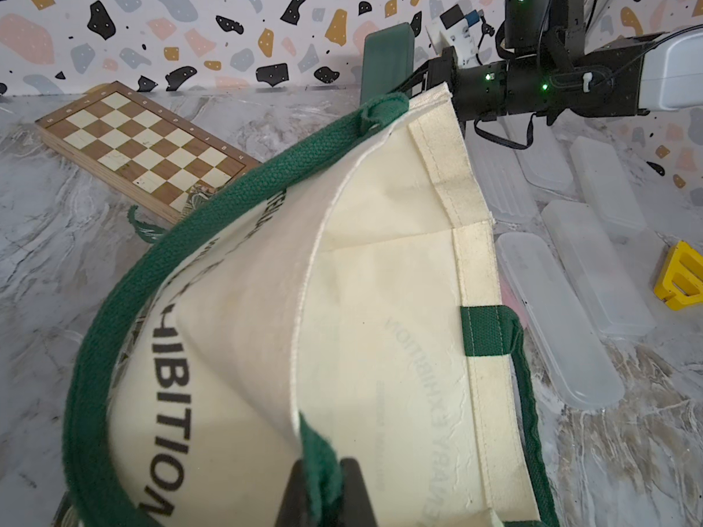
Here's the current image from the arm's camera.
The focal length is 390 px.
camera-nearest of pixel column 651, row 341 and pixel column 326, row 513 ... pixel column 326, row 513
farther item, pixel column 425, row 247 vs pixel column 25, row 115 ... pixel column 25, row 115
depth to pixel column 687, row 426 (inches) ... 17.8
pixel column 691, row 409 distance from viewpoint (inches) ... 18.3
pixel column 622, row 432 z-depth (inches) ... 16.8
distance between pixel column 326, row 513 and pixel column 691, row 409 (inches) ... 22.1
